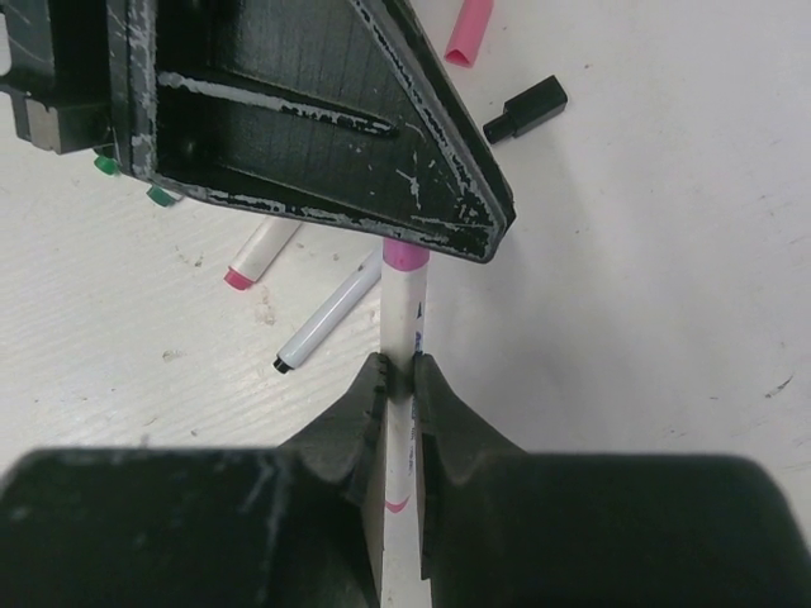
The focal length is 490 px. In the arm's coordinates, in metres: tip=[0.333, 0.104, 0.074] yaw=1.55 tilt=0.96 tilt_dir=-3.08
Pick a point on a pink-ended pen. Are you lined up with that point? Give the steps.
Pink-ended pen: pixel (257, 253)
Going straight down, the gripper lands at: (402, 365)
Error right in the image: about -0.067 m
Error up in the image: about 0.045 m
Image right, in the arm's axes = (cos(yaw), sin(yaw)) = (cos(1.55), sin(1.55)) = (0.021, 1.000)
Image up, in the arm's axes = (-sin(yaw), cos(yaw)) = (-1.000, 0.021)
Move = error right * image right + error up * image up = -0.067 * (0.021, 1.000) + 0.045 * (-1.000, 0.021) = (-0.046, -0.066) m
Goal = tip + move = (0.333, 0.104) + (-0.046, -0.066) = (0.287, 0.038) m
Length of the move = sqrt((-0.046)^2 + (-0.066)^2) = 0.080 m
Lined up (within 0.02 m)? 0.080 >= 0.02, so no
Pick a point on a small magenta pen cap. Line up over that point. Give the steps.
Small magenta pen cap: pixel (472, 24)
Going straight down, the gripper lands at: (402, 365)
Error right in the image: about 0.023 m
Error up in the image: about 0.139 m
Image right, in the arm's axes = (cos(yaw), sin(yaw)) = (cos(1.55), sin(1.55)) = (0.021, 1.000)
Image up, in the arm's axes = (-sin(yaw), cos(yaw)) = (-1.000, 0.021)
Move = error right * image right + error up * image up = 0.023 * (0.021, 1.000) + 0.139 * (-1.000, 0.021) = (-0.139, 0.026) m
Goal = tip + move = (0.333, 0.104) + (-0.139, 0.026) = (0.194, 0.130) m
Length of the move = sqrt((-0.139)^2 + 0.026^2) = 0.141 m
Lined up to begin with (within 0.02 m)? 0.141 >= 0.02, so no
